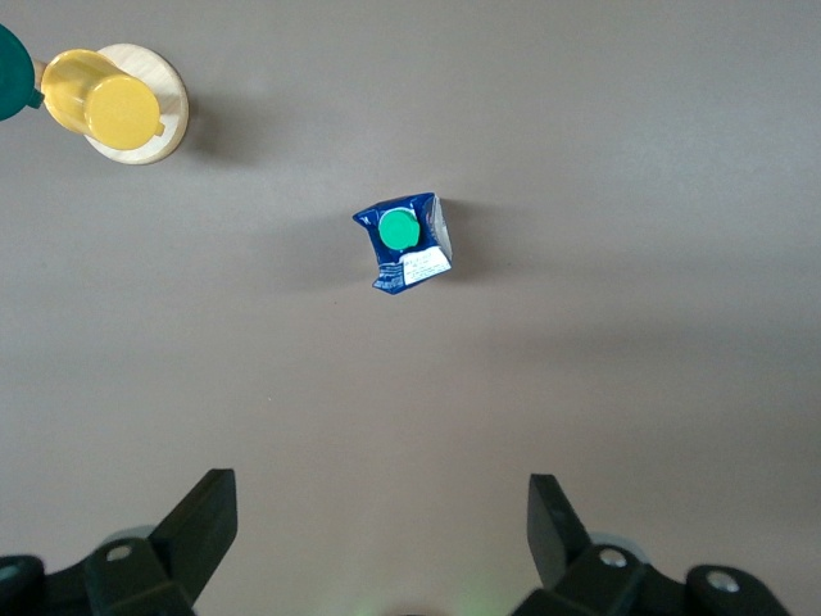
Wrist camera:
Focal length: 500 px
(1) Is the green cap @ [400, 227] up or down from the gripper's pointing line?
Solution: up
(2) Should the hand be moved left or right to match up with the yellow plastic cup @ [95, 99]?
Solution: left
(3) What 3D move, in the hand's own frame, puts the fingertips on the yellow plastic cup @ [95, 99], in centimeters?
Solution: left by 26.0, up by 22.0 and forward by 27.3
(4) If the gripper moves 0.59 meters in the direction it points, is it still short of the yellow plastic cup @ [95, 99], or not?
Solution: Nope
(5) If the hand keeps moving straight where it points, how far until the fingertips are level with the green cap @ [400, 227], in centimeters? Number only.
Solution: 23.4
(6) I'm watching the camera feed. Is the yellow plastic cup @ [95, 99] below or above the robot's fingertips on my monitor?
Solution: Above
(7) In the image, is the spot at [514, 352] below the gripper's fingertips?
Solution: Nope
